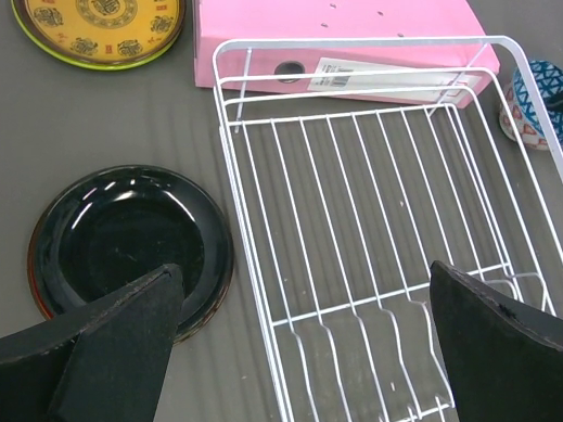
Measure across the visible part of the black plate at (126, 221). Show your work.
True size ≈ 15.6 cm
Edge pixels: (35, 230), (232, 265)
Size in the image = √((232 - 35)² + (265 - 230)²) = 200 px
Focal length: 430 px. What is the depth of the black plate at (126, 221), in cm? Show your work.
Depth = focal length × true size / size in the image = 430 × 15.6 / 200 = 33.5 cm
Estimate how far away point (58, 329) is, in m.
0.088
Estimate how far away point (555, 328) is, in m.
0.086
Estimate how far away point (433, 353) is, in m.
0.415
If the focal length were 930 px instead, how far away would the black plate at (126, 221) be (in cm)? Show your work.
Depth = focal length × true size / size in the image = 930 × 15.6 / 200 = 72.5 cm
